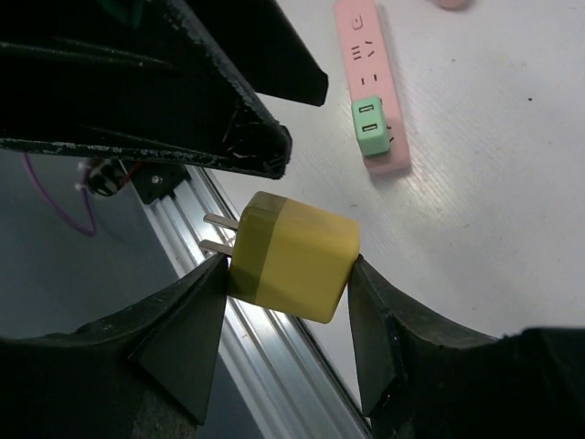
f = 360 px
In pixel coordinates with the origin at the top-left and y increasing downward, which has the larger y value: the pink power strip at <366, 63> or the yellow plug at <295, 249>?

The yellow plug

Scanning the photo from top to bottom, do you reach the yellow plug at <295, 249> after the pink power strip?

Yes

